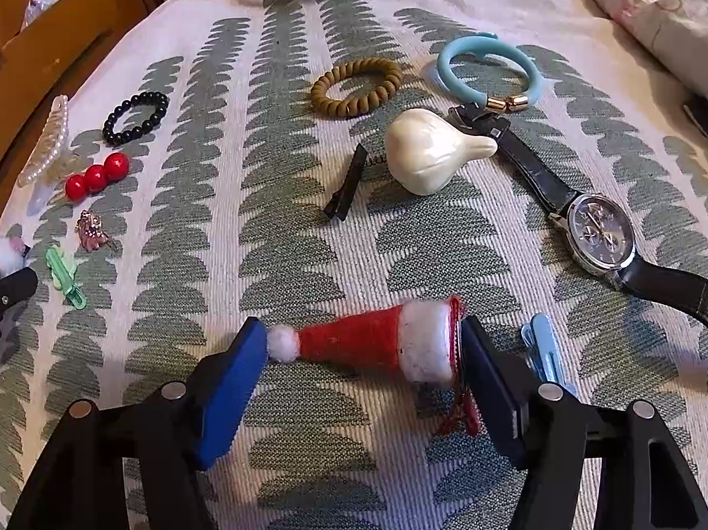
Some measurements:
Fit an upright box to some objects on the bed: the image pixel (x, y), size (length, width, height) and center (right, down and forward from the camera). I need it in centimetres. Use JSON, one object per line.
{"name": "white garlic bulb", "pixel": [424, 151], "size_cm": [4.0, 2.3, 4.2], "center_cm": [3.2, -3.8, 13.0]}

